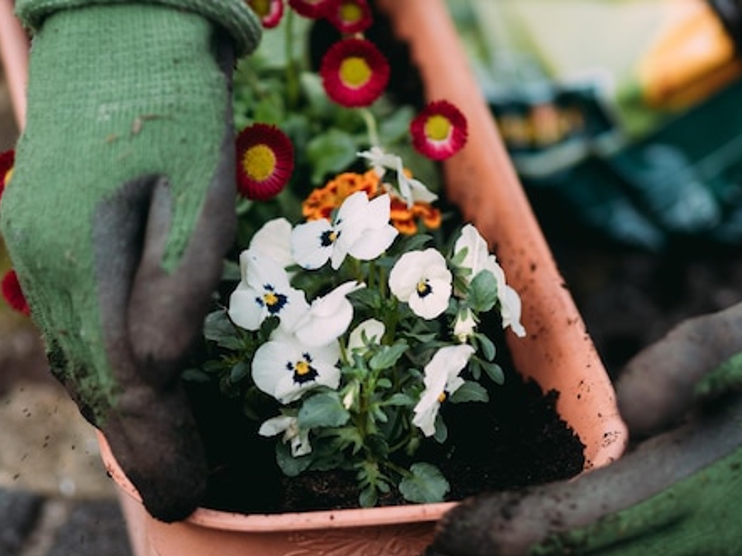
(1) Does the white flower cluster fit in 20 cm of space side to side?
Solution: yes
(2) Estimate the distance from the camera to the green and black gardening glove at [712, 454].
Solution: I'd estimate 68.6 cm.
